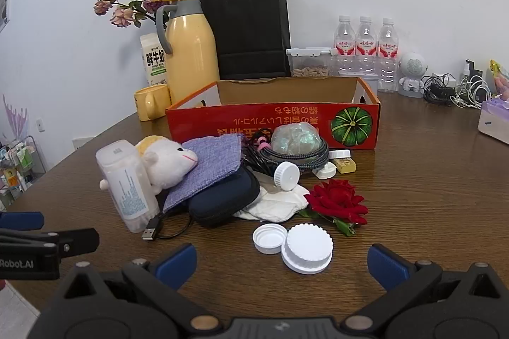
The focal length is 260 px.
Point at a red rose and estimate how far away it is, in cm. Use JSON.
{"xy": [336, 199], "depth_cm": 22.6}
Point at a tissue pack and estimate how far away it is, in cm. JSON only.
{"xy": [502, 121], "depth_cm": 38.2}
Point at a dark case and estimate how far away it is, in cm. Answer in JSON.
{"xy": [226, 199], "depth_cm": 23.8}
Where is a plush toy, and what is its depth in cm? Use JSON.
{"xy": [170, 160], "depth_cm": 26.1}
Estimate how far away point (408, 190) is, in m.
0.285
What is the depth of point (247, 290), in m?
0.189
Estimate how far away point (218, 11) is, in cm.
61.6
